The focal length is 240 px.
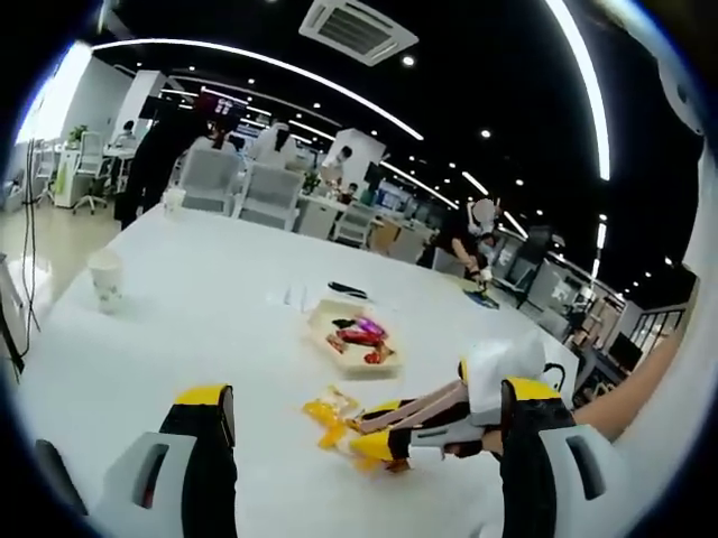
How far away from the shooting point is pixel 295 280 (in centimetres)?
60.9

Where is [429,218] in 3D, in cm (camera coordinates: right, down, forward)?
(143.9, -124.6, 499.8)

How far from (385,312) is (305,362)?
33.9cm

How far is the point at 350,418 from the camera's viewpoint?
280 mm

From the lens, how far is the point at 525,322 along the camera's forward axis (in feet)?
4.498

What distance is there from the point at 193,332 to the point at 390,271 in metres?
0.884

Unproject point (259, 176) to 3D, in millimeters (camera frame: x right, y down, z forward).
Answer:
(-758, -717, 1517)

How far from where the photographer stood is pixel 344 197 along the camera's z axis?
12.514 ft

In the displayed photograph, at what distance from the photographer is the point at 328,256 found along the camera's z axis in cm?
91.7

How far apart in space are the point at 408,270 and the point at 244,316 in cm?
99.9

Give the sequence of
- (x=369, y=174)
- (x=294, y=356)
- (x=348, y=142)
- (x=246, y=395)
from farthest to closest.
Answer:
(x=348, y=142) > (x=369, y=174) > (x=294, y=356) > (x=246, y=395)

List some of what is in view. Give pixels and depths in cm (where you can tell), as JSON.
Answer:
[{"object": "container", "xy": [325, 319], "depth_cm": 48.7}, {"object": "worktop", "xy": [224, 303], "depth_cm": 39.2}, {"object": "yellow snack", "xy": [337, 419], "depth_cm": 26.2}, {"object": "paper cup", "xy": [107, 279]}]

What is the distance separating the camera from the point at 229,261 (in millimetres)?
540

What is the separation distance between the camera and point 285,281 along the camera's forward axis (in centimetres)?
58.0

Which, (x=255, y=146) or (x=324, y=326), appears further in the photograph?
(x=255, y=146)

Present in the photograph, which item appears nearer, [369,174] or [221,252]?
[221,252]

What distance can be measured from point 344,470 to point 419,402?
0.122 m

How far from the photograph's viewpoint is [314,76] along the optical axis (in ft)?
8.561
